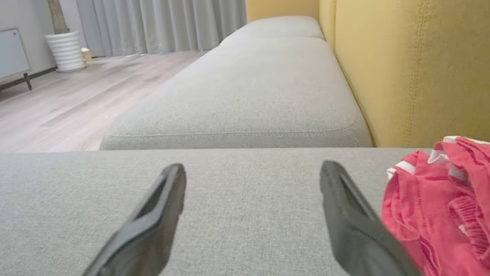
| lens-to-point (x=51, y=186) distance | 16.1 inches |
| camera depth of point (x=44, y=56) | 131.4 inches |
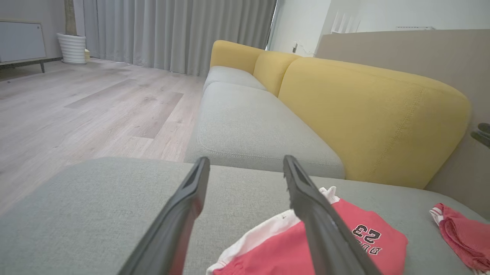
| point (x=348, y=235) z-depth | 2.4 inches |
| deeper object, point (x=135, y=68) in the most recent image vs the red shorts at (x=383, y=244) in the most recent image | Point (x=135, y=68) in the most recent image |
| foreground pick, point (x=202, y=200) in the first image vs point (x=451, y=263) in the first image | Point (x=451, y=263) in the first image |
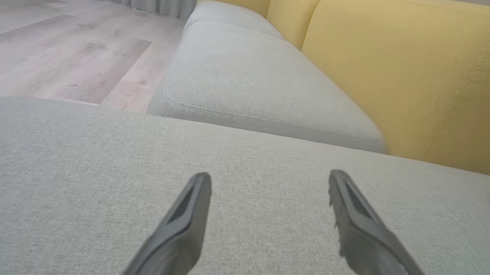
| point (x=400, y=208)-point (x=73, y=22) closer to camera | Point (x=400, y=208) |
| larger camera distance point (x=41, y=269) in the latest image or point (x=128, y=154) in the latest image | Point (x=128, y=154) in the latest image |
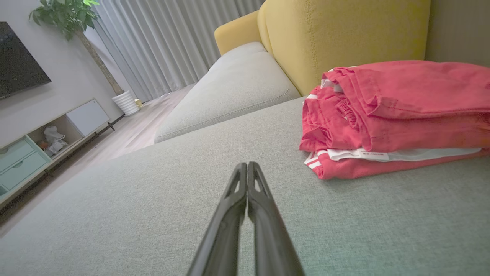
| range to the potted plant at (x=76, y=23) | 101.4 inches |
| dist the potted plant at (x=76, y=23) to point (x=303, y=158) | 154.0 inches |
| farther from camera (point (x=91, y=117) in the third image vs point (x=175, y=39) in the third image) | Point (x=175, y=39) in the third image |
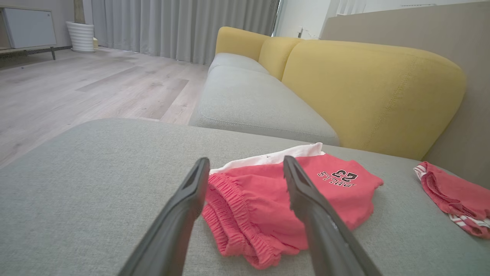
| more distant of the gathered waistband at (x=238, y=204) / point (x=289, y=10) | Point (x=289, y=10) |
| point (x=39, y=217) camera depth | 7.6 inches |
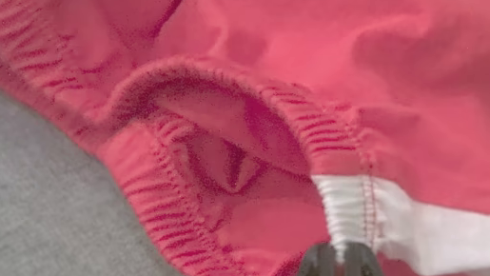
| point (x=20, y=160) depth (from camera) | 6.9 inches |
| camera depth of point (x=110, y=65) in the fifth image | 86.2 inches |
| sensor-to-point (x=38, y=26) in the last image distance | 6.3 inches |
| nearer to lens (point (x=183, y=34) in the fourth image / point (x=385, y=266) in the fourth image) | Point (x=385, y=266) in the fourth image |
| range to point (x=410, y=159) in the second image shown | 24.0 inches |
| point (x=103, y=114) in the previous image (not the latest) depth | 45.9 inches |
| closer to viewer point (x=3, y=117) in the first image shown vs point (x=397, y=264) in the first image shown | Point (x=397, y=264) in the first image shown |
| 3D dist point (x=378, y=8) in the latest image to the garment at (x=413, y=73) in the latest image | 1.0 inches |
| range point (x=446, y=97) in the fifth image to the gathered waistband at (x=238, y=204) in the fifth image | 31.7 inches |
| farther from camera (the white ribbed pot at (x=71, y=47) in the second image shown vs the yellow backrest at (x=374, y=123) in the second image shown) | The white ribbed pot |
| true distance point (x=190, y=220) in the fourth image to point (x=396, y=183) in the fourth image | 8.5 inches |
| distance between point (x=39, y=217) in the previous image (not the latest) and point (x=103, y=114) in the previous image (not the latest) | 48.0 inches |
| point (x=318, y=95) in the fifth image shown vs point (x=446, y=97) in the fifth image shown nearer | Point (x=446, y=97) in the fifth image shown |
